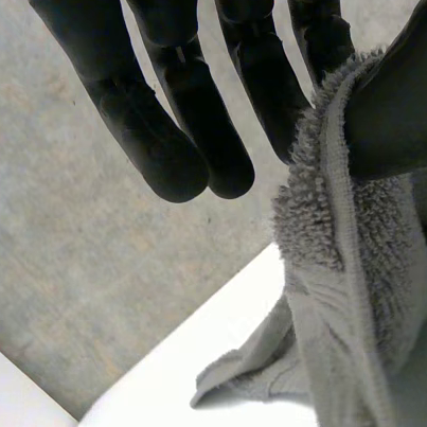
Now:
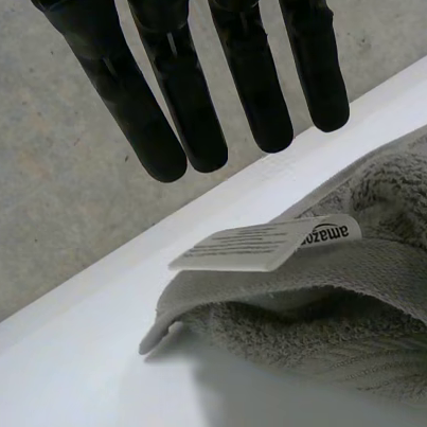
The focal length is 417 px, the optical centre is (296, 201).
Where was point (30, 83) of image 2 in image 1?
[130, 173]
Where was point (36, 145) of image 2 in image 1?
[140, 222]
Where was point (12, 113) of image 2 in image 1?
[120, 200]
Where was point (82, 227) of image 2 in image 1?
[182, 282]
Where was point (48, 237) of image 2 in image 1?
[158, 294]
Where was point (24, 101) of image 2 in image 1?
[127, 188]
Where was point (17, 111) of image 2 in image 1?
[123, 197]
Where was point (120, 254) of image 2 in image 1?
[217, 301]
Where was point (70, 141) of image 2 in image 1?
[165, 214]
